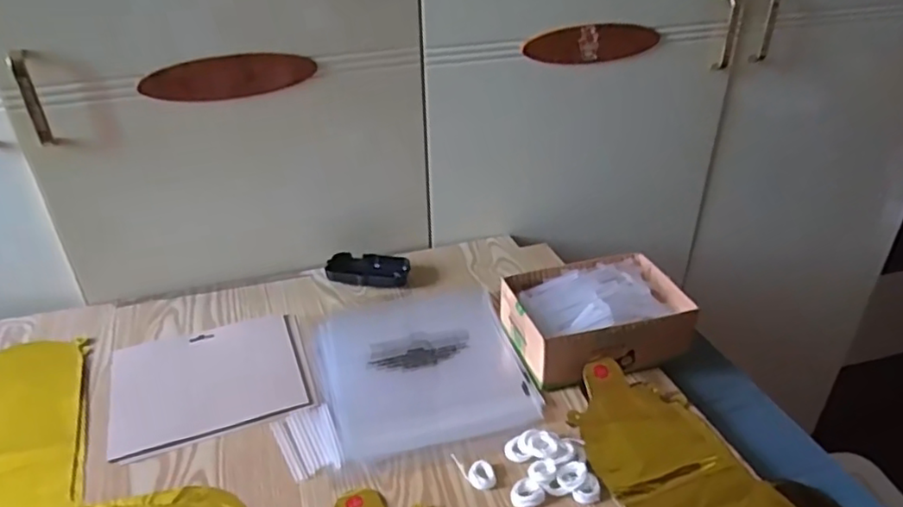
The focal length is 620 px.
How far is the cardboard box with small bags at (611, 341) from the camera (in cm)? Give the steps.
Edges: (510, 340), (693, 301)
True size ≈ 20.9 cm
Apparent size = √((693 − 510)² + (340 − 301)²) = 187 px
Distance = focal length × true size ÷ apparent size = 620 × 20.9 ÷ 187 = 69.3 cm
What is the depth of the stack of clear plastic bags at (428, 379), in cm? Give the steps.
Edges: (322, 396), (516, 354)
True size ≈ 22.3 cm
Apparent size = √((516 − 322)² + (396 − 354)²) = 198 px
Distance = focal length × true size ÷ apparent size = 620 × 22.3 ÷ 198 = 69.8 cm
